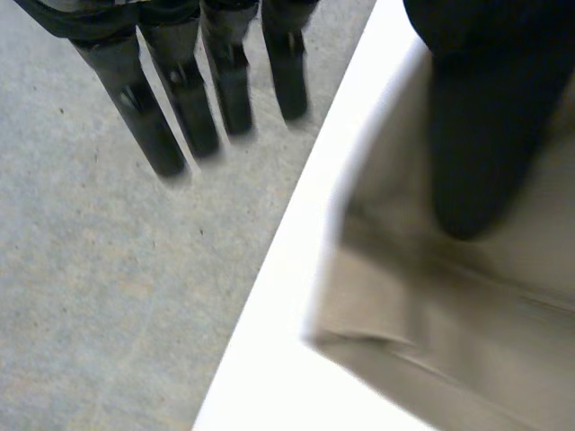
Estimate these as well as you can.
Operator: Say the depth of the spot at 26,337. In cm, please. Round it.
Robot: 44 cm
Operator: i need the depth for the spot at 104,193
In cm, please. Round it.
Robot: 46 cm
Operator: Calculate the distance from the spot at 104,193 to the spot at 26,337. In cm, please. Round it.
Robot: 20 cm
Operator: i need the depth for the spot at 90,197
In cm, please. Round it.
Robot: 45 cm
